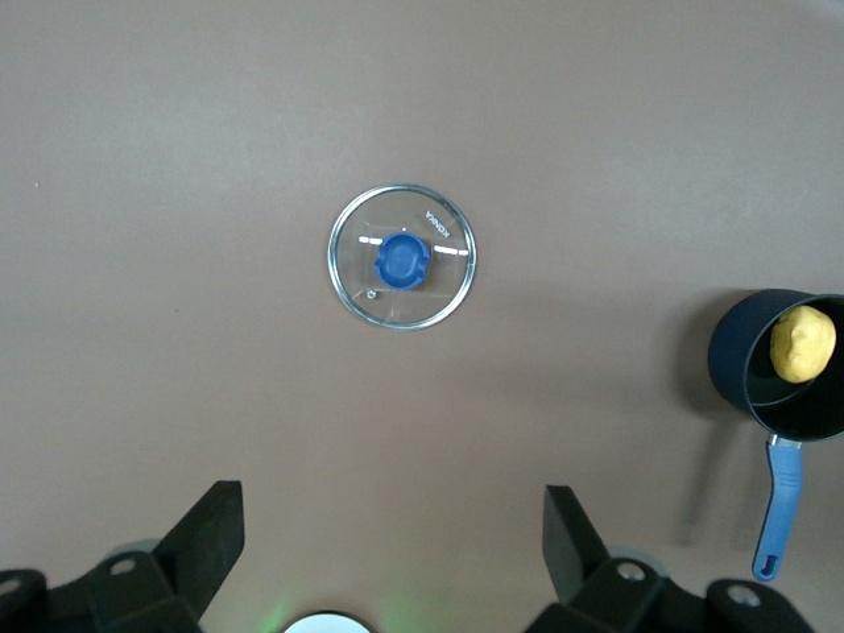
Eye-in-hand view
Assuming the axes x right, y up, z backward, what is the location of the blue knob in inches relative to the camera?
[-1.0, 2.6, -21.4]
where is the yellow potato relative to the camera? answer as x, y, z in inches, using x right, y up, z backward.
[16.8, -0.4, -22.4]
